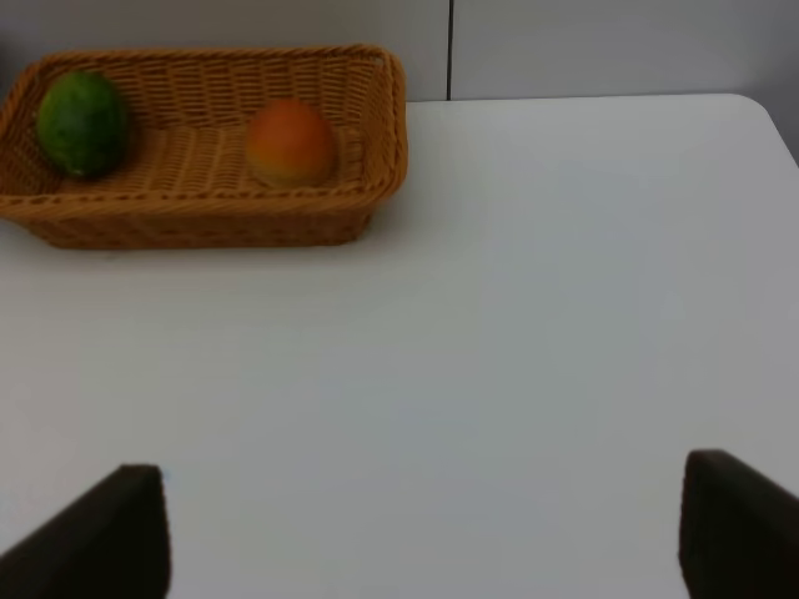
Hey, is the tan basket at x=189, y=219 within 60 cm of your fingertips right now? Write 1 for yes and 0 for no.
1

